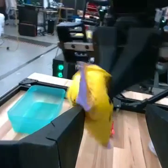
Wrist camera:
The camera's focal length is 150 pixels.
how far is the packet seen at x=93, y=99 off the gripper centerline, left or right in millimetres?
17 millimetres to the left
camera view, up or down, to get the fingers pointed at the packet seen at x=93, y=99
Up
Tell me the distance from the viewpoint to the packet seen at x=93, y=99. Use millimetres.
Roughly 103 millimetres
